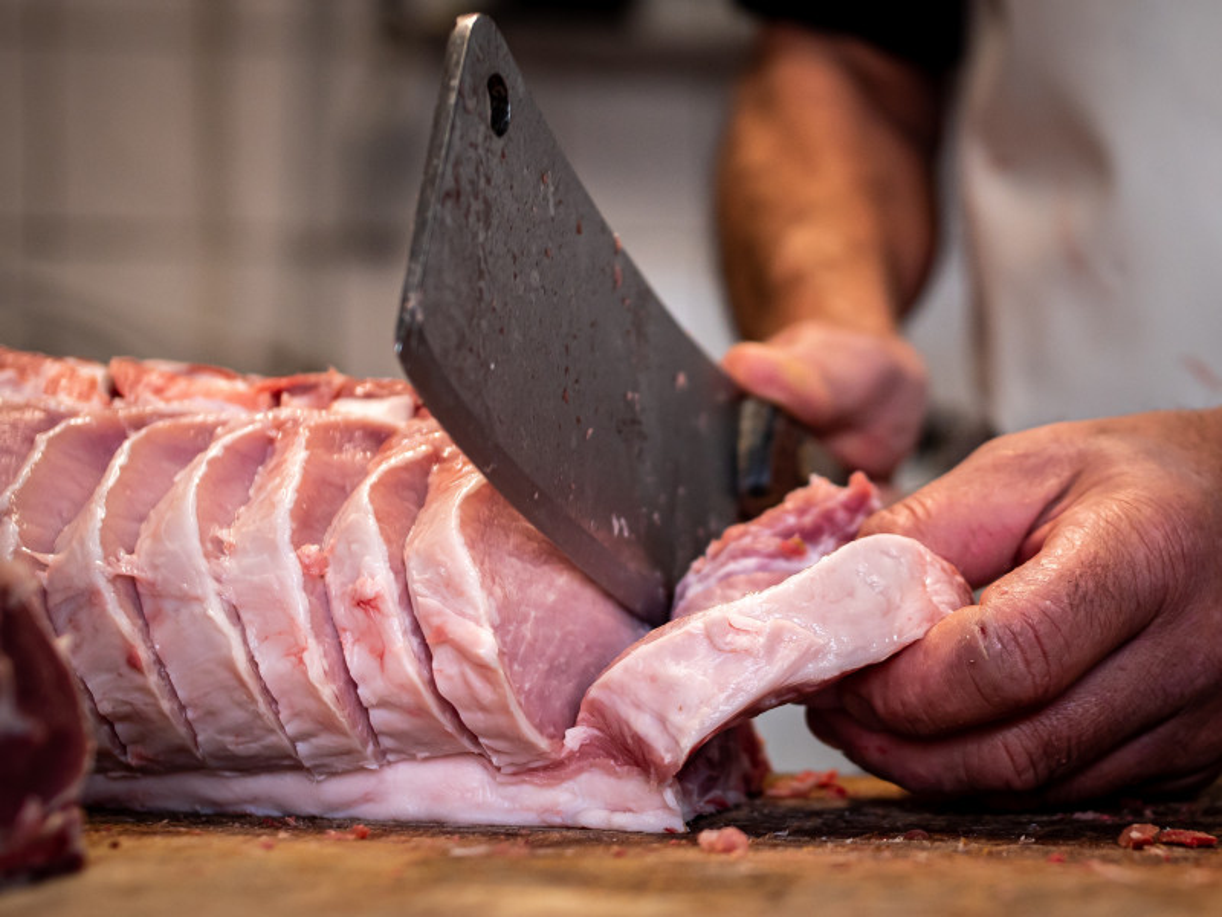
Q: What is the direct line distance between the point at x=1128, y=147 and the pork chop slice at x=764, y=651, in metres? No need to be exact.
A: 0.49 m
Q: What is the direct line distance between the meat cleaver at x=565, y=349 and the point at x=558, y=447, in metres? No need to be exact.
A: 0.04 m
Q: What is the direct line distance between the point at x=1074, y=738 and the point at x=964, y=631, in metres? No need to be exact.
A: 0.08 m
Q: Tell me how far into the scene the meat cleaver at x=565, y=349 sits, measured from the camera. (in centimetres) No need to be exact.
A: 70 cm
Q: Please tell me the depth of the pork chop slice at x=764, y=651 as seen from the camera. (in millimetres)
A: 679 mm
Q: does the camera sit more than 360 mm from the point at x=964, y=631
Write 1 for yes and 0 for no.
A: 1
